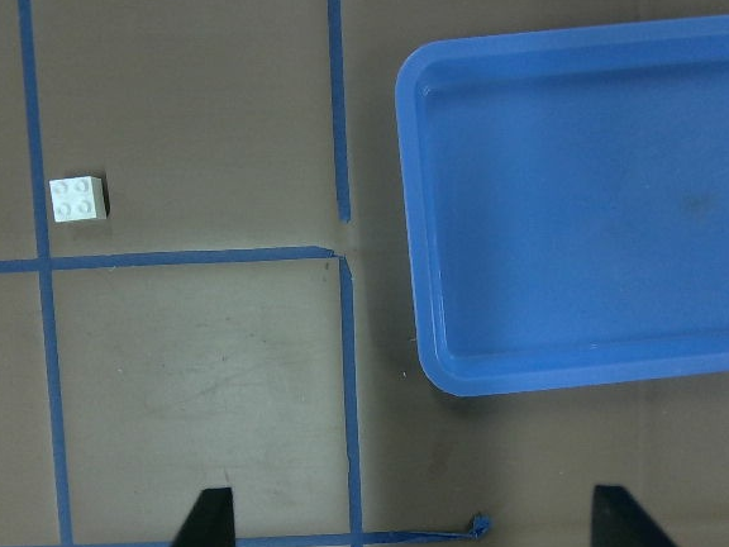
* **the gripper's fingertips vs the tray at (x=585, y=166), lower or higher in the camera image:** lower
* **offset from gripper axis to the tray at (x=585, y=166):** right 6.1 inches / up 4.5 inches
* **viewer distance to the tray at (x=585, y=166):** 18.4 inches
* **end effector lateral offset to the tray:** right 6.1 inches
